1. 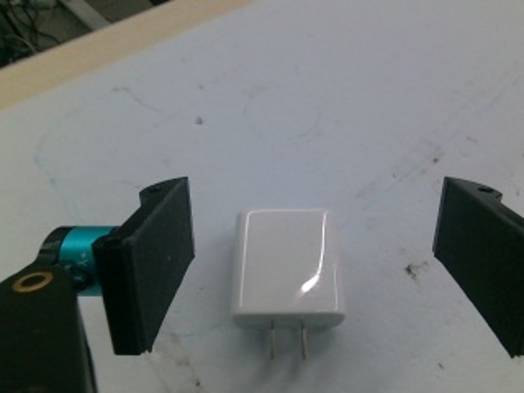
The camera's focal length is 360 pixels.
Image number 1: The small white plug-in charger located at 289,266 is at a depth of 14.9 cm.
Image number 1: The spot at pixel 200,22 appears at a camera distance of 29.4 cm.
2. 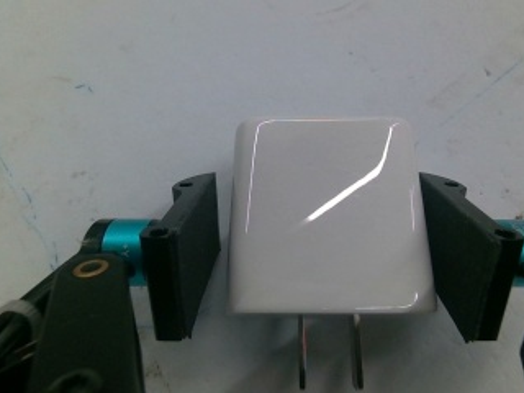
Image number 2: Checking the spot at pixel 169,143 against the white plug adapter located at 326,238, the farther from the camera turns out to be the spot at pixel 169,143.
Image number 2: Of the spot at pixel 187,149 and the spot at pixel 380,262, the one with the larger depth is the spot at pixel 187,149.
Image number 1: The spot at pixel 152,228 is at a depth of 8.0 cm.
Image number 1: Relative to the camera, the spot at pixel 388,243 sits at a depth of 18.3 cm.
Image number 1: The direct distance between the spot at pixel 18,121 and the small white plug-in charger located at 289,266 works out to 20.9 cm.
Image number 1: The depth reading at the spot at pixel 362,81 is 24.9 cm.
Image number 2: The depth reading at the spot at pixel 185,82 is 13.1 cm.
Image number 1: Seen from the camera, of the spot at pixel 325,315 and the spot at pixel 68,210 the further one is the spot at pixel 68,210.
